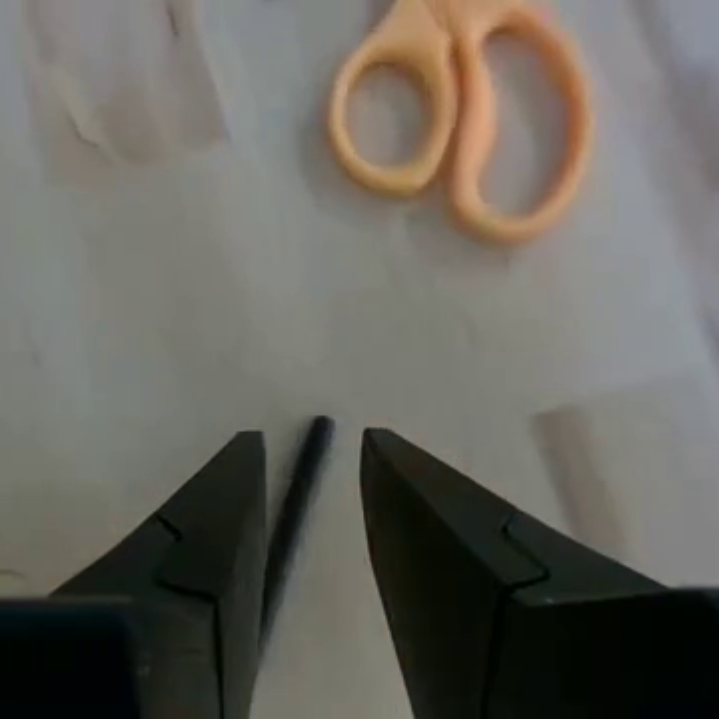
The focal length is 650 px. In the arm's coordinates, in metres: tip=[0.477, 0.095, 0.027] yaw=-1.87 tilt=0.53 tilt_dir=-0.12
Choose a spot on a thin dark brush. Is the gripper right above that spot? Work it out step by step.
Thin dark brush: pixel (300, 492)
Where the gripper would land: (330, 470)
Offset right in the picture ≈ -0.006 m
Offset up in the picture ≈ -0.005 m
Picture right, in the arm's axes = (cos(yaw), sin(yaw)) = (cos(-1.87), sin(-1.87)) = (-0.295, -0.956)
Picture up, in the arm's axes = (-sin(yaw), cos(yaw)) = (0.956, -0.295)
Move = offset right * picture right + offset up * picture up = -0.006 * (-0.295, -0.956) + (-0.005) * (0.956, -0.295) = (-0.003, 0.007) m
Goal = tip + move = (0.477, 0.095) + (-0.003, 0.007) = (0.474, 0.102) m
Length of the move = sqrt((-0.003)^2 + 0.007^2) = 0.008 m
Lined up (within 0.02 m)? 0.008 < 0.02, so yes
